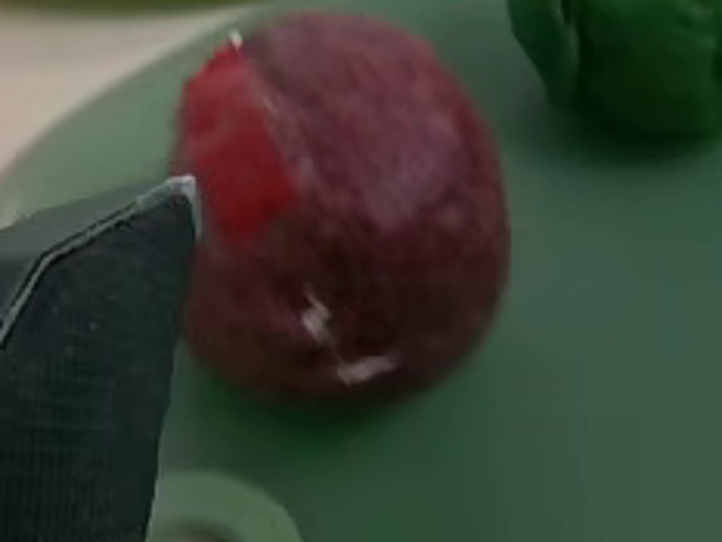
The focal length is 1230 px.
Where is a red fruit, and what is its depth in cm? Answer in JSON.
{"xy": [342, 205], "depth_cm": 17.1}
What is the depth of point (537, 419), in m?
0.198
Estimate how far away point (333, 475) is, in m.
0.187
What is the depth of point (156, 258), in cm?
9.1
